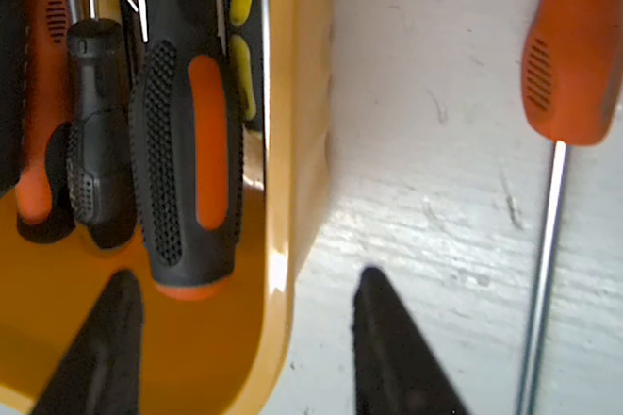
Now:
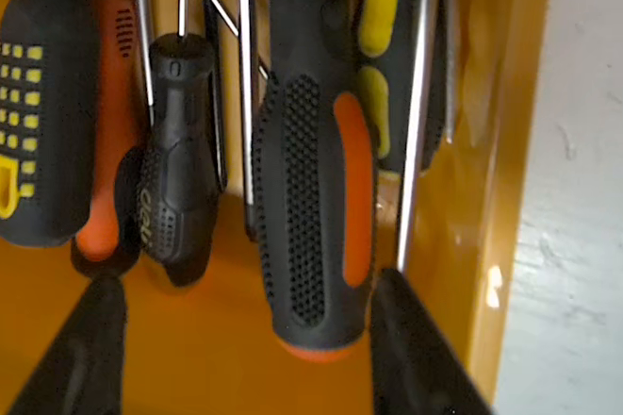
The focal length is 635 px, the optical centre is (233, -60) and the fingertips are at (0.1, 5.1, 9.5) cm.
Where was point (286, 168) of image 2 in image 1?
[146, 122]
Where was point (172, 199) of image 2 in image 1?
[90, 166]
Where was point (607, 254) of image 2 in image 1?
[485, 215]
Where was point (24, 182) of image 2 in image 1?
out of view
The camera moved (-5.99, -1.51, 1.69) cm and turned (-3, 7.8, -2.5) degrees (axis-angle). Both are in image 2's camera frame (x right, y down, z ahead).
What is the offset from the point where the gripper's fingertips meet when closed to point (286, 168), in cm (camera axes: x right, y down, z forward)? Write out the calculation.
Same point in image 1: (146, 122)
Lens distortion: small
Corrected for the turn = (146, 122) rotated by (3, -7.8, 2.5) degrees = (50, 85)
Disparity in x = 50 - 286 = -236 px
Pixels from centre = 50 - 233 = -183 px
Depth = (focal length * move right - pixels from centre * move ahead) / disparity = (635 * (-5.99) - (-183) * 1.69) / (-236) = (-3803.65 - (-309.27)) / (-236) = -3494.38 / (-236) = 14.8 cm
Right of the camera: about 1.2 cm
Down from the camera: about 5.0 cm
Offset = (right, down, depth) - fingertips = (1.2, 5.0, 14.8) - (0.1, 5.1, 9.5) = (1.1, -0.1, 5.3) cm
Would the fingertips close on that exact spot? no
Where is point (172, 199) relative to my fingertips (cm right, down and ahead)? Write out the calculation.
Same point in image 1: (90, 166)
Lens distortion: small
Corrected for the turn = (90, 166) rotated by (3, -7.8, 2.5) degrees = (-10, 129)
Disparity in x = -10 - 172 = -182 px
Pixels from centre = -10 - 233 = -243 px
Depth = (focal length * move right - pixels from centre * move ahead) / disparity = (635 * (-5.99) - (-243) * 1.69) / (-182) = (-3803.65 - (-410.67)) / (-182) = -3392.98 / (-182) = 18.6 cm
Right of the camera: about -1.8 cm
Down from the camera: about 7.1 cm
Offset = (right, down, depth) - fingertips = (-1.8, 7.1, 18.6) - (0.1, 5.1, 9.5) = (-1.9, 2.0, 9.1) cm
Would the fingertips close on that exact spot? no
